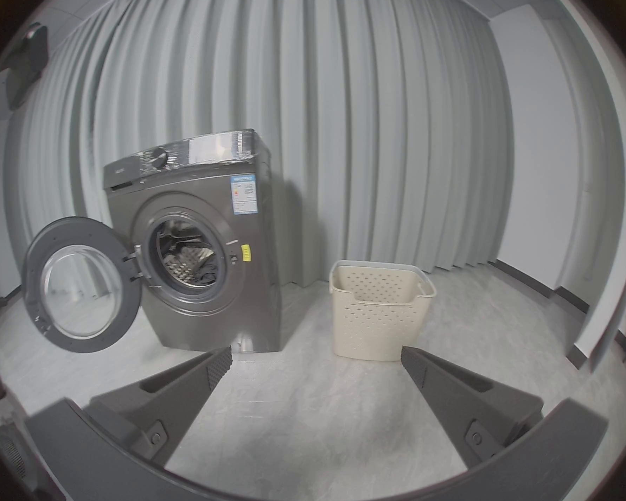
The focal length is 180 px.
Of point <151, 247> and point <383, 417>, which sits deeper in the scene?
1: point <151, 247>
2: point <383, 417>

1

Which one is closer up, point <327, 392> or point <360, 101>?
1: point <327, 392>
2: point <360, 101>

1

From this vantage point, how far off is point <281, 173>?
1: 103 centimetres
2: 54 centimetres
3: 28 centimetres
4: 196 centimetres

1

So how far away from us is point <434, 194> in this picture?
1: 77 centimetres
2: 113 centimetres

2

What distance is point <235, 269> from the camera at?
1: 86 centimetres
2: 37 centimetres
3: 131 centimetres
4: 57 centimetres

4

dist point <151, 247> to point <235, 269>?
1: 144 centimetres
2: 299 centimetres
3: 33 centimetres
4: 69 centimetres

3

